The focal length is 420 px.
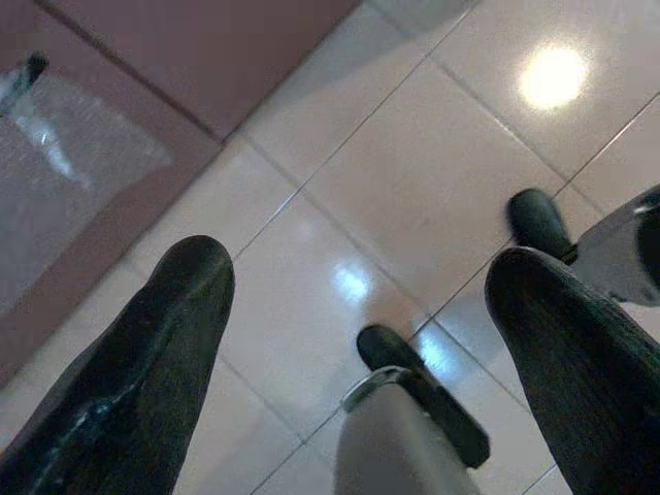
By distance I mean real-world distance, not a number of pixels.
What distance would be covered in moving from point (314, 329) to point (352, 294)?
8.6 cm

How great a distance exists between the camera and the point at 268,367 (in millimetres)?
690

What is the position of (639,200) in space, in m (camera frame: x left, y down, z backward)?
(-0.269, -0.041, -0.356)

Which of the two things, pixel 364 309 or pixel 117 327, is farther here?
pixel 364 309

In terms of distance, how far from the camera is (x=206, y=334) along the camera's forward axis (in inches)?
3.34

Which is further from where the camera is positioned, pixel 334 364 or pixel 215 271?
pixel 334 364

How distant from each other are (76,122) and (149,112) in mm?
110

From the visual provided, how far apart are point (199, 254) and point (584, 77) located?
0.715 metres

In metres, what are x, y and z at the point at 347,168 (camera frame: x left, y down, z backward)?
(-0.025, -0.127, -0.662)

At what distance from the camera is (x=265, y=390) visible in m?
0.691

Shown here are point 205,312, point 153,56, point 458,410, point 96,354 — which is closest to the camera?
point 96,354

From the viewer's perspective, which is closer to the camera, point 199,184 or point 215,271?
point 215,271

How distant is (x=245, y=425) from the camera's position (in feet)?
2.290

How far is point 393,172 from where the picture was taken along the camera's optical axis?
2.147ft

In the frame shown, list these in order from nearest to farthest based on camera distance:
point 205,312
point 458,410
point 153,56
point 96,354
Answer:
point 96,354 → point 205,312 → point 153,56 → point 458,410

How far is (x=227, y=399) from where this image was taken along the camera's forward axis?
2.298 feet

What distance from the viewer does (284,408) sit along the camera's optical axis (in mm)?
688

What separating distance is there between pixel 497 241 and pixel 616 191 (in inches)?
7.50

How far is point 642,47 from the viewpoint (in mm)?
604

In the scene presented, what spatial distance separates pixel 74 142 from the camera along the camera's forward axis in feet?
1.166

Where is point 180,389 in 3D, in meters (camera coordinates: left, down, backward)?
(0.026, 0.025, -0.072)

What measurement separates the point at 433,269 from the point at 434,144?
19.6 cm
